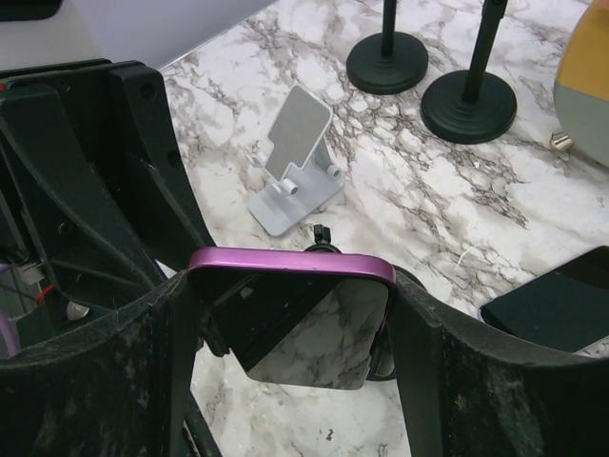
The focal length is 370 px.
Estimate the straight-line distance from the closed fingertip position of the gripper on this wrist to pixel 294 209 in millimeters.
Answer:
292

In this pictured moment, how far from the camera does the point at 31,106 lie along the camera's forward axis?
0.13 metres

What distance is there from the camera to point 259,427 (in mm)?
346

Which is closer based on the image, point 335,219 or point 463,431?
point 463,431

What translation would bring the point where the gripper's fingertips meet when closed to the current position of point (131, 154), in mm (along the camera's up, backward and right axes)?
(56, -29, -79)

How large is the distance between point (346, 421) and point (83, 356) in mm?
315

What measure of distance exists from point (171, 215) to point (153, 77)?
6.3 cm

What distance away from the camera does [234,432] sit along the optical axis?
348 mm

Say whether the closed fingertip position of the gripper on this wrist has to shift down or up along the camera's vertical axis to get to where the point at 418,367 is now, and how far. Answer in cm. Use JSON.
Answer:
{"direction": "down", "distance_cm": 1.8}

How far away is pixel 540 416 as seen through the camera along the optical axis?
53 mm

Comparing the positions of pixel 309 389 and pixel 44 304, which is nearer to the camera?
pixel 309 389

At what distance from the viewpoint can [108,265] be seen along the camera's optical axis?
0.17 metres

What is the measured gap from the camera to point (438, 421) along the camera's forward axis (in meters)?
0.09

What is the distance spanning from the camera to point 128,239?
15.6 cm

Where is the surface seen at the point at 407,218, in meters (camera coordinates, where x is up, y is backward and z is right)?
(0.014, -0.415, 0.111)

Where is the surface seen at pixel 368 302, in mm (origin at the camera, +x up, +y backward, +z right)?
(-24, -128, 21)

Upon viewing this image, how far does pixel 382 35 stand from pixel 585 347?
1.377 feet

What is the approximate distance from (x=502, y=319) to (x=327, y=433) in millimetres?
192

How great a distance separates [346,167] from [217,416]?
0.31m

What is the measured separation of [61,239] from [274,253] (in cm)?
11.2

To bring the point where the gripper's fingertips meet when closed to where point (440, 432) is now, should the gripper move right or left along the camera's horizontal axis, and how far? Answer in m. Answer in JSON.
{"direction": "right", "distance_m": 0.037}

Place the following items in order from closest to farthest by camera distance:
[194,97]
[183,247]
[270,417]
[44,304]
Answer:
[183,247] < [270,417] < [44,304] < [194,97]

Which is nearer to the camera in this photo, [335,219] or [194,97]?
[335,219]

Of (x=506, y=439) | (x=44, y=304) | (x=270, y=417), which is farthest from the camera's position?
(x=44, y=304)

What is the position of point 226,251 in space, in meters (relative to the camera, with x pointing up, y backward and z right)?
(-0.007, -0.120, -0.026)

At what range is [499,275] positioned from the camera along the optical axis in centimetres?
37.0

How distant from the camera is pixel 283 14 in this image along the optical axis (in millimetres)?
623
